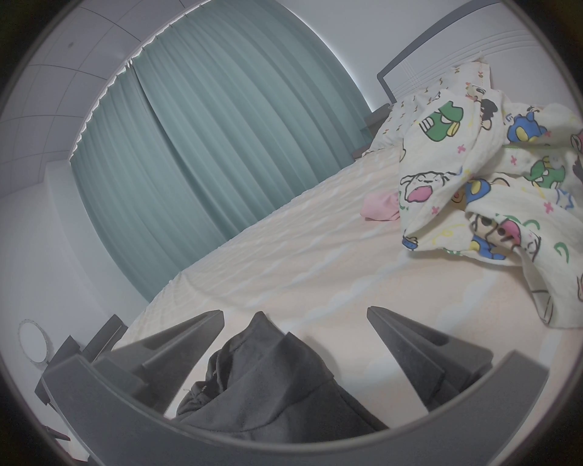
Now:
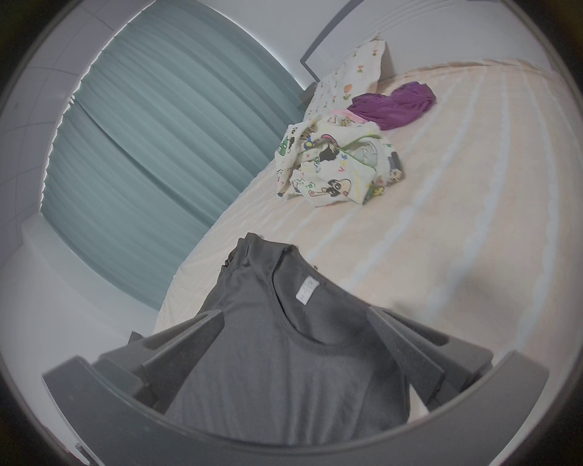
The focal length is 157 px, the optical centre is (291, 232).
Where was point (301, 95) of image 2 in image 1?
[367, 117]
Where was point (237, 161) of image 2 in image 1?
[280, 173]
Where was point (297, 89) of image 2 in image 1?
[364, 109]
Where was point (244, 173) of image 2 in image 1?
[285, 188]
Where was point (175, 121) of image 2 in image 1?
[223, 110]
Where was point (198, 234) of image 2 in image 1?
[213, 242]
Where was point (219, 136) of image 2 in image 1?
[267, 138]
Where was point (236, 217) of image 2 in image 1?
[263, 244]
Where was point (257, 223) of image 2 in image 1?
[310, 288]
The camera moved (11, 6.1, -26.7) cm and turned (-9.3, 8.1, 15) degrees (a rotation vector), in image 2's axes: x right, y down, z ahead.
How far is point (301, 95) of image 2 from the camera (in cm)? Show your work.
Match in image 1: (367, 117)
Lens distortion: too large to triangulate
Depth by eye ≈ 120.8 cm
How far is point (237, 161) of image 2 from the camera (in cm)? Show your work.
Match in image 1: (280, 173)
Lens distortion: too large to triangulate
Depth by eye ≈ 134.6 cm
